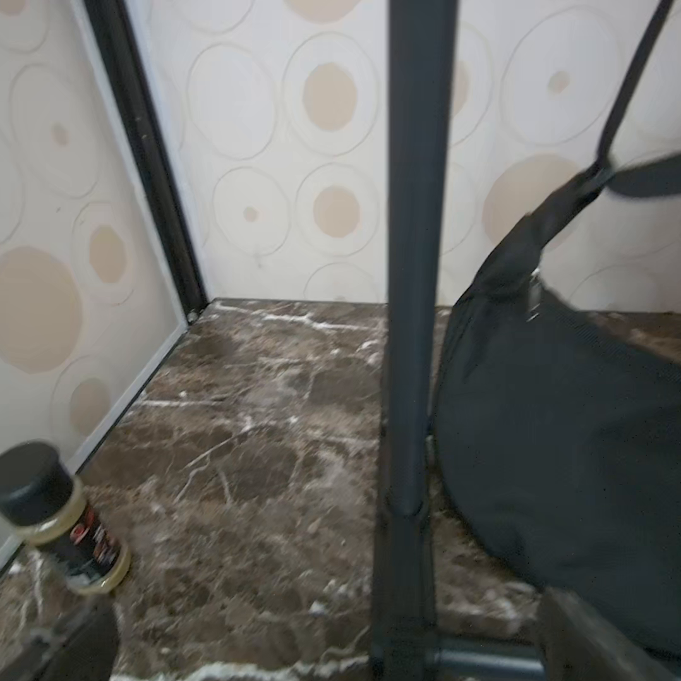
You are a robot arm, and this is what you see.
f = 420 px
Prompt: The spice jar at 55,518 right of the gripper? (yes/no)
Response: no

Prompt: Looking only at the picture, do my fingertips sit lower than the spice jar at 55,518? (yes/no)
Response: Yes.

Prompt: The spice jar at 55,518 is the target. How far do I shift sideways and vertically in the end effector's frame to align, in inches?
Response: The gripper should go 6.0 in to the left and 3.4 in down.

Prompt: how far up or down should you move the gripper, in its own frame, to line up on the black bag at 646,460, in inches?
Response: The up/down move of the end effector in its own frame that lines it up with the black bag at 646,460 is 2.9 in down.

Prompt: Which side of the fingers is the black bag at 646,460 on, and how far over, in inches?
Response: Approximately 7.9 in to the right.

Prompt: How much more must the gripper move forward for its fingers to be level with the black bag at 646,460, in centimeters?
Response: The black bag at 646,460: 15.3 cm.

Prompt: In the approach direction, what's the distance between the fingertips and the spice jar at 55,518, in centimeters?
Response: About 11.7 cm along the axis.

